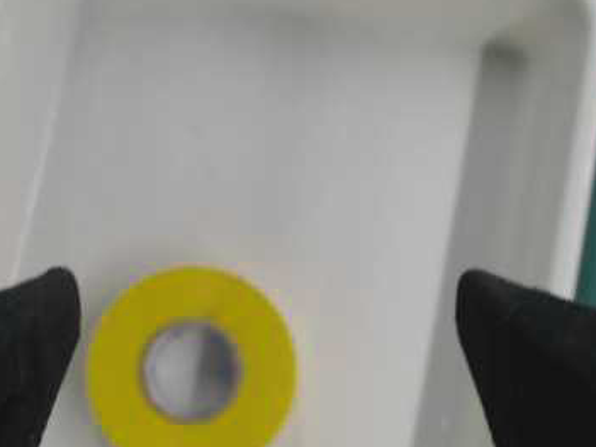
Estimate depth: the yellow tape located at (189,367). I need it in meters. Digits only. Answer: 0.41
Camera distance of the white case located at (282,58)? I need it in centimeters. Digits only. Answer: 44
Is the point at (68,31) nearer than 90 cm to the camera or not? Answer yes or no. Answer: yes
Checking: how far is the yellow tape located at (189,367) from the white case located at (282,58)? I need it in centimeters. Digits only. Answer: 13
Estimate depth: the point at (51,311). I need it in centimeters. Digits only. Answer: 16
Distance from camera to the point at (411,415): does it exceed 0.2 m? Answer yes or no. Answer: yes
